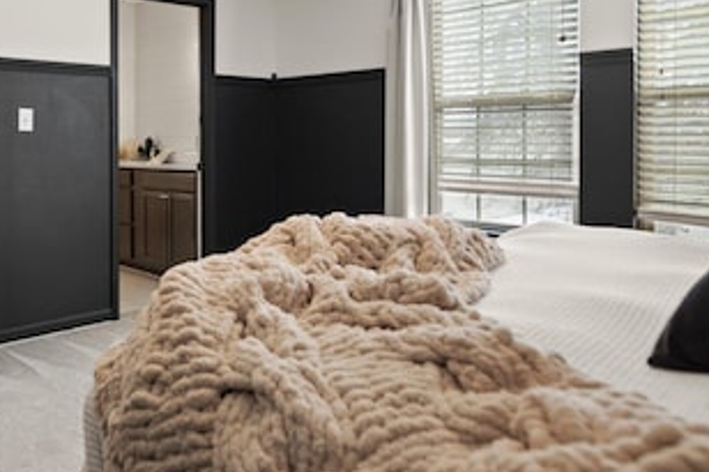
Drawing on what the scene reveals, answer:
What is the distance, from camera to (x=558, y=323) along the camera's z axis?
1.31 m

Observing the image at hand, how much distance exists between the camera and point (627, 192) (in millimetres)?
3555

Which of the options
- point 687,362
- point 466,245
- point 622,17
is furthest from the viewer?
point 622,17

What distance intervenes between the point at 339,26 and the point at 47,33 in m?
2.01

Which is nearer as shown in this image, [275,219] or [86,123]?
[86,123]

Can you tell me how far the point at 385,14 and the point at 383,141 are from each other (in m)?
0.83

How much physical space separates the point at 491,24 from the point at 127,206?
3.19m

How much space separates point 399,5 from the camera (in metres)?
4.14

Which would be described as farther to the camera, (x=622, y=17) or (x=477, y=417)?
(x=622, y=17)

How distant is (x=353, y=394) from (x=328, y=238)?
66 centimetres

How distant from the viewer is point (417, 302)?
1252 mm

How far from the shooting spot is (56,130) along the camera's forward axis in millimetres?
3588

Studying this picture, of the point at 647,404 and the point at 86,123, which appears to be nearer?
the point at 647,404

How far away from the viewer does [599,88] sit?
3571 millimetres

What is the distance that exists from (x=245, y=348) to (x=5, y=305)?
307 centimetres

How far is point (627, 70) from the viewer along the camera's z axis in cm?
348

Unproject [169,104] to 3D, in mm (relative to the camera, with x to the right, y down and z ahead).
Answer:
(-1631, -1154, 5534)

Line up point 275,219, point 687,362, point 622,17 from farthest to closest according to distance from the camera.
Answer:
point 275,219, point 622,17, point 687,362

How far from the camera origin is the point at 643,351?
1.19 meters

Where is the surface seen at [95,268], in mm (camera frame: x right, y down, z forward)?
(-1596, 201, 3901)

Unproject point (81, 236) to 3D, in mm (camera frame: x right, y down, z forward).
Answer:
(-1654, 6, 3806)

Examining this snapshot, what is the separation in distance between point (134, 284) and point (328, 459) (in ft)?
14.6

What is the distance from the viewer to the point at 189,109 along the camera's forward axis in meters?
5.35
